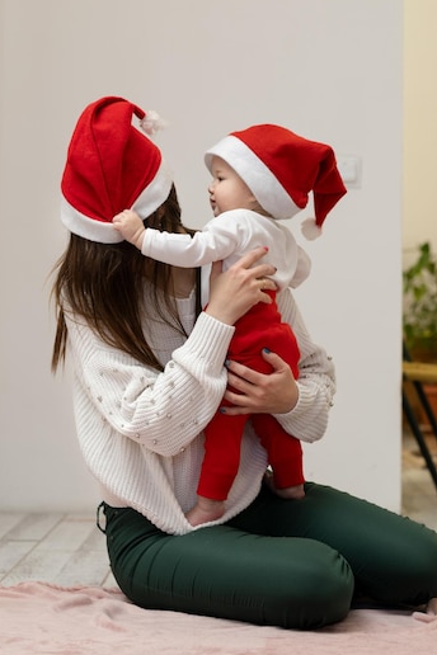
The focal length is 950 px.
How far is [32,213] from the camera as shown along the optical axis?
9.43 ft

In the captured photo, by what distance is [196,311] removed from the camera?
185 cm

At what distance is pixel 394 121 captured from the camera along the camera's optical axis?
281 centimetres

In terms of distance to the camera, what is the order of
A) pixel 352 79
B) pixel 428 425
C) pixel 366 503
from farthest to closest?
pixel 428 425
pixel 352 79
pixel 366 503

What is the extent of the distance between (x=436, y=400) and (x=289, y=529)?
273 cm

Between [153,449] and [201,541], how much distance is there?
182mm

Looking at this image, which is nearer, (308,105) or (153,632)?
(153,632)

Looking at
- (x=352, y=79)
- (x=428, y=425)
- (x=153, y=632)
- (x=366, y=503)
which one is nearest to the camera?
(x=153, y=632)

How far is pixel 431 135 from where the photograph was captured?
15.3ft

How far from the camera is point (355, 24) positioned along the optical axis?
9.19 ft

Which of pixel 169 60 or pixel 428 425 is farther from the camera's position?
pixel 428 425

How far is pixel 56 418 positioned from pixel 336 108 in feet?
4.16

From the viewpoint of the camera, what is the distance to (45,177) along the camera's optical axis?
2866 mm

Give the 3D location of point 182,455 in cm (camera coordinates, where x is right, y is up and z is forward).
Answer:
(-7, -24, 177)

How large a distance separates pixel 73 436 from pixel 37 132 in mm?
934

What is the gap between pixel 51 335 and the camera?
2906 mm

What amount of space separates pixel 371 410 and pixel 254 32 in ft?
3.91

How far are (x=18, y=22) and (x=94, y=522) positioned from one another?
59.7 inches

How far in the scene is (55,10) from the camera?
2840mm

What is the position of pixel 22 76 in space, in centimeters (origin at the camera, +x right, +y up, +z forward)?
(-60, 76, 285)

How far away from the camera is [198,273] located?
1844 millimetres

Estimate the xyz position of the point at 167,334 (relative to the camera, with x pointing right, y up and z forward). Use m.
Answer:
(-0.10, -0.01, 1.83)

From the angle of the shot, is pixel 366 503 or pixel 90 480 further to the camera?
pixel 90 480
